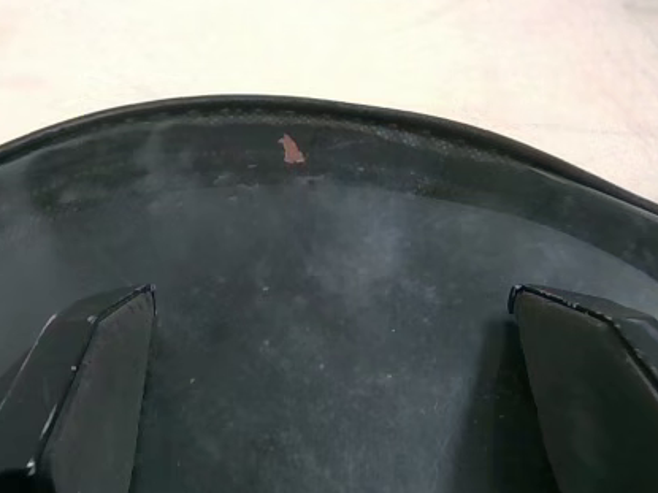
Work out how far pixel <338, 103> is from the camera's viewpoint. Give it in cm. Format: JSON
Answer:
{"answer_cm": 13.8}
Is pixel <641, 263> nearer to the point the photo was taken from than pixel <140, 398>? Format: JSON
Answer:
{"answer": false}
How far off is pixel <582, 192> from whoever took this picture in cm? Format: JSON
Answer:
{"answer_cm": 12.2}
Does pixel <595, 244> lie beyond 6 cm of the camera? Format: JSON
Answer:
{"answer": true}
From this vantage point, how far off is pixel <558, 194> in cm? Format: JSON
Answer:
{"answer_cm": 12.3}
